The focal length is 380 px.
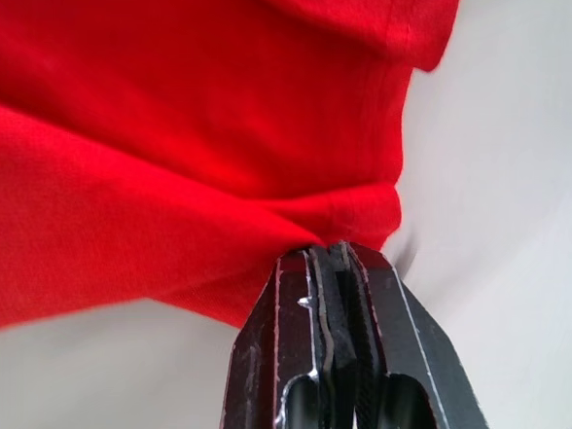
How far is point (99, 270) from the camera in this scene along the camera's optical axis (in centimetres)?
7.8

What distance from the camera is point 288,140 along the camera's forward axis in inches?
3.68

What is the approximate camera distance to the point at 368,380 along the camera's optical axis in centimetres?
6.0

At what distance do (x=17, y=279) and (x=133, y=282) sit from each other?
21 millimetres

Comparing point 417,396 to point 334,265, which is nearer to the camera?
point 417,396

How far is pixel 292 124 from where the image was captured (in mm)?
93

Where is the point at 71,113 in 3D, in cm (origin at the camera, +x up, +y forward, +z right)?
(1.9, 7.2, -4.0)

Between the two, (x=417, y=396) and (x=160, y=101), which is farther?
(x=160, y=101)

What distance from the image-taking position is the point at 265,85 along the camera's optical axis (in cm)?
8.7

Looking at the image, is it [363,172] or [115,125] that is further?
[363,172]

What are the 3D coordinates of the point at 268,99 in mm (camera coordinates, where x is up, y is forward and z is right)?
(27, 89, -4)

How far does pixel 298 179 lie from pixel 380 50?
0.036m

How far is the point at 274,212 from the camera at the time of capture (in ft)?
0.305

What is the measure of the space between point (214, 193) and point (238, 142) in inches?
0.52

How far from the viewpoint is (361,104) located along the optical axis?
0.098 metres

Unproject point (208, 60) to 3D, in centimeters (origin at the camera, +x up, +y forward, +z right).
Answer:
(3.2, 7.9, -1.6)

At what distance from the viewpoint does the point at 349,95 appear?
96mm

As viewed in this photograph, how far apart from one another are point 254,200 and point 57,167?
41mm

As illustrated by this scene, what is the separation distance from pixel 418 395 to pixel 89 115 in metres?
0.076

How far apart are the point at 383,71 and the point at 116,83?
61 mm

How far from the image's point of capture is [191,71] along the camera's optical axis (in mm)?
79
